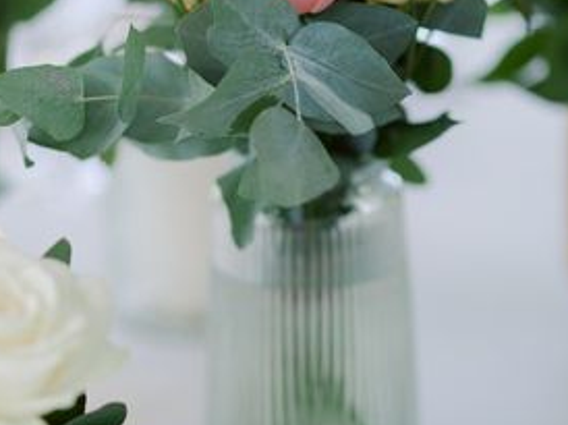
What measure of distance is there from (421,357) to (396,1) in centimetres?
42

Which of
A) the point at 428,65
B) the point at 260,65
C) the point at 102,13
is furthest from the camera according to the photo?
the point at 102,13

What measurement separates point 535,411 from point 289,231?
27 centimetres

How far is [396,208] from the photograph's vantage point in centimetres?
100

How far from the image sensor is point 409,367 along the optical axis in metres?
1.02

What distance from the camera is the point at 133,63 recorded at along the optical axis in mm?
842

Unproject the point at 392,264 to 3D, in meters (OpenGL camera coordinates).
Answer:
(0.06, -0.03, -1.01)

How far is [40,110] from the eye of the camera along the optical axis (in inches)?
33.6

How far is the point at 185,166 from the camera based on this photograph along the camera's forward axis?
50.7 inches

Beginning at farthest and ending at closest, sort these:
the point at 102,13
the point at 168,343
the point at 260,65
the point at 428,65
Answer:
the point at 102,13 > the point at 168,343 > the point at 428,65 > the point at 260,65

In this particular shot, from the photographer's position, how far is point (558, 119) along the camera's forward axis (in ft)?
5.55

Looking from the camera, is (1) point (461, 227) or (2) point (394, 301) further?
(1) point (461, 227)

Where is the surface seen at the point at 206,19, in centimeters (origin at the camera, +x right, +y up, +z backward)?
(-4, 9, -85)

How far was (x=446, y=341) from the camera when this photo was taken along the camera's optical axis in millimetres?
1279

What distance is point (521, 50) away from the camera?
1.20 metres

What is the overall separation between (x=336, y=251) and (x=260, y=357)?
71 millimetres

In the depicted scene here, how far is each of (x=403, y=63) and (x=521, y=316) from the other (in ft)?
1.33

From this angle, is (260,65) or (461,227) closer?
(260,65)

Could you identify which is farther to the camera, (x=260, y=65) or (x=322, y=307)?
(x=322, y=307)

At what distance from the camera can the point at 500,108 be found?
1.72m

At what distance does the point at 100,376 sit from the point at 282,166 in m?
0.17

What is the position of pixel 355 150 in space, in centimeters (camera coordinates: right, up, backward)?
(4, 3, -97)

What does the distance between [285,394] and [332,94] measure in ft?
0.80
